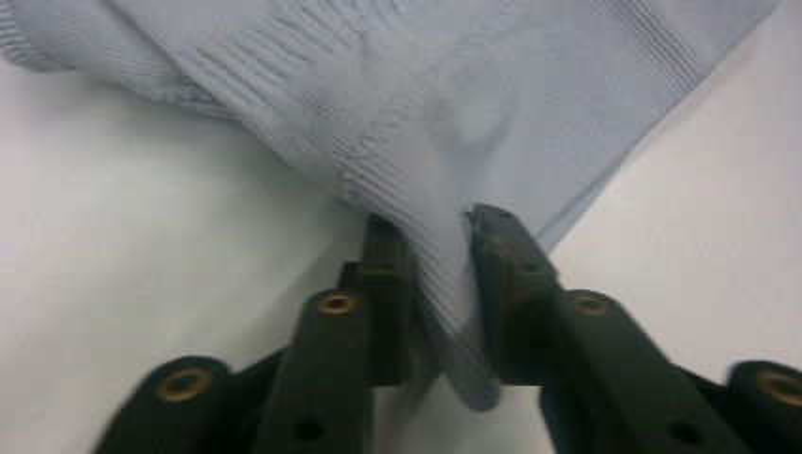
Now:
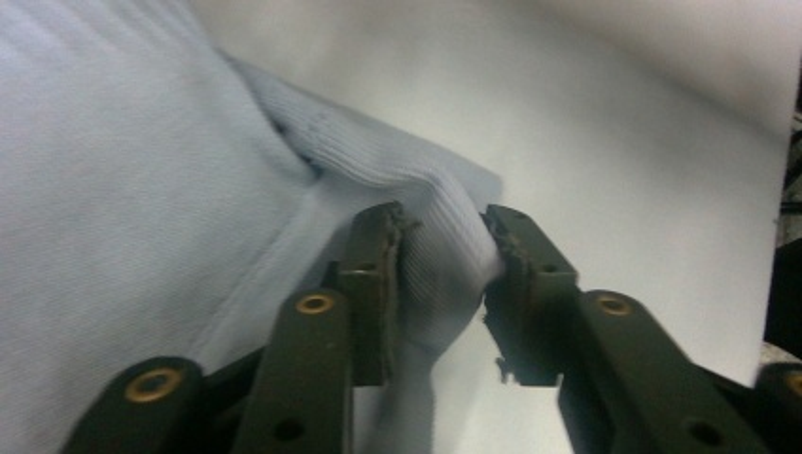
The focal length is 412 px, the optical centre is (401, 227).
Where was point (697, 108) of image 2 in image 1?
out of view
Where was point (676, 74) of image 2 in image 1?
out of view
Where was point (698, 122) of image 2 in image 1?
out of view
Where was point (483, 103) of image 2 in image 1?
out of view
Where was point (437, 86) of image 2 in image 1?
out of view
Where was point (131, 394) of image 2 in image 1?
on the gripper
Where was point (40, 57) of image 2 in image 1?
out of view
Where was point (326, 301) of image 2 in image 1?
on the gripper
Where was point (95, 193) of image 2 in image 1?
out of view
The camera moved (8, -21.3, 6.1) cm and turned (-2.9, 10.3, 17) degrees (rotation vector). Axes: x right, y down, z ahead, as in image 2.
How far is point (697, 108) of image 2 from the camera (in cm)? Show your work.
Match in image 1: out of view, so can't triangulate
Depth ≈ 16.2 cm
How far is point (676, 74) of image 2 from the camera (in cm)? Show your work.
Match in image 1: out of view, so can't triangulate
Depth ≈ 16.5 cm
